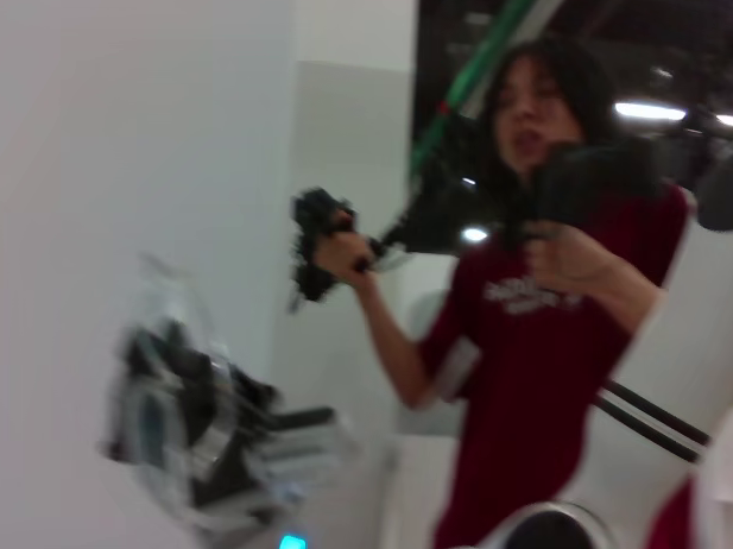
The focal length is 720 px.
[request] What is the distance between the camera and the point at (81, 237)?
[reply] The point at (81, 237) appears at a camera distance of 76.5 cm.
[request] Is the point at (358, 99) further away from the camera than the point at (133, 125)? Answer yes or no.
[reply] yes
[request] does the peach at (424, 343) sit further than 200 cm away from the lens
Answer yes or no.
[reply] I don't see any peach in this image.
